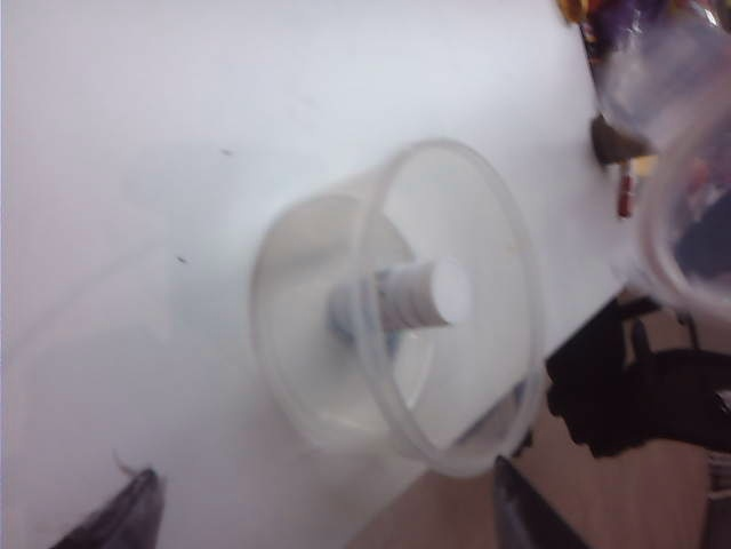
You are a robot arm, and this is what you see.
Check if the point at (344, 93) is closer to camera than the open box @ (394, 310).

No

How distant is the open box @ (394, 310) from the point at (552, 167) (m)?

I'd say 0.392 metres.

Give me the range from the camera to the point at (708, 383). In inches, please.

It's roughly 56.8 inches from the lens.

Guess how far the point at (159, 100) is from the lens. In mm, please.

That's 214 millimetres.

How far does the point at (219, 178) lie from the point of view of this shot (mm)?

Close to 230 millimetres.

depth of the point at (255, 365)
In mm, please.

Roughly 231 millimetres.

